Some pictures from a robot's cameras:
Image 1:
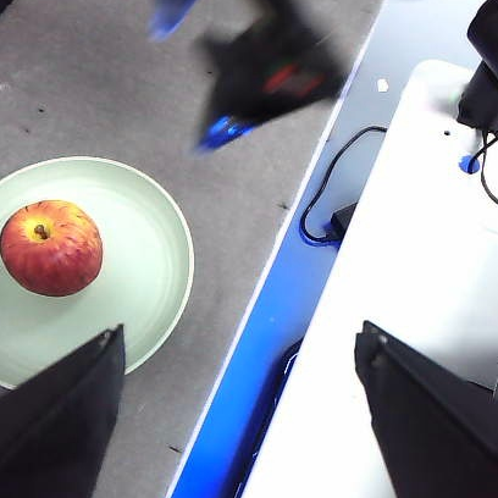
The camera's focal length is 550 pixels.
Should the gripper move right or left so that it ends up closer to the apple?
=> left
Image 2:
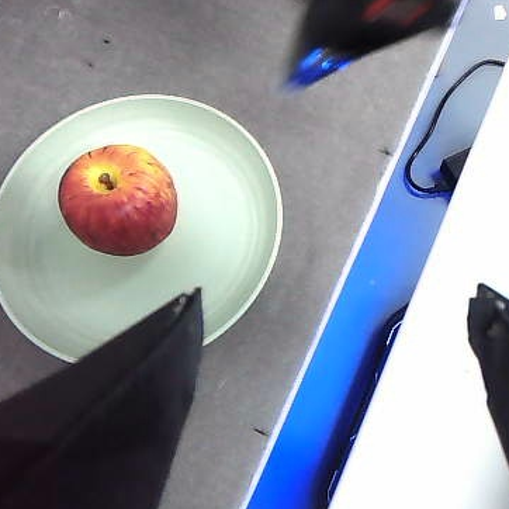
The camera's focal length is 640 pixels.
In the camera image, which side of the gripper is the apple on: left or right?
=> left
